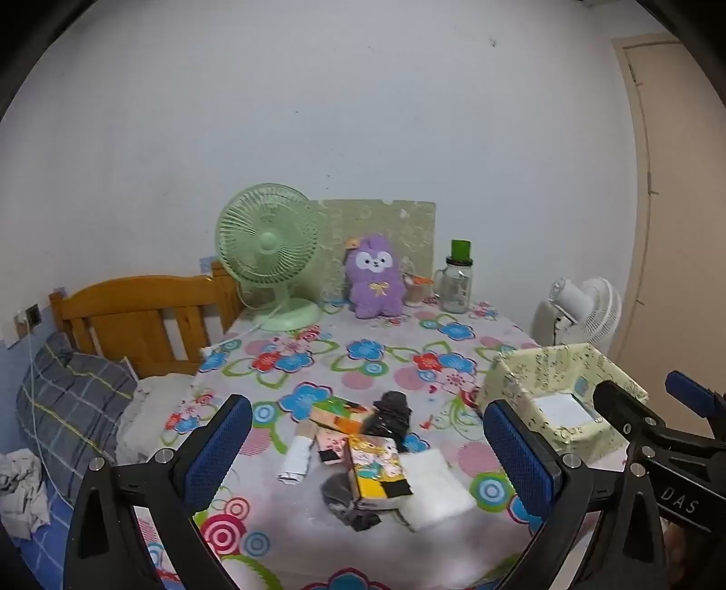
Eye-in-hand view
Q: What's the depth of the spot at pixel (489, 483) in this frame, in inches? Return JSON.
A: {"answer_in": 10.0}
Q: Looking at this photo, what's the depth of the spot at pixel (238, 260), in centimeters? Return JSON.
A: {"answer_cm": 51.2}
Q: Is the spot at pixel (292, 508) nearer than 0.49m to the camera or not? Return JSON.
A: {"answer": true}
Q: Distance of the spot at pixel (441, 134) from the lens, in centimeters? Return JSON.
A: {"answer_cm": 65.3}
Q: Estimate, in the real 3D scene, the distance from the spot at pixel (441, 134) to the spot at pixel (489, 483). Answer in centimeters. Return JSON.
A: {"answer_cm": 81.8}
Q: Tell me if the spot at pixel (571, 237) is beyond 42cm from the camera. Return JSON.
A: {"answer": true}
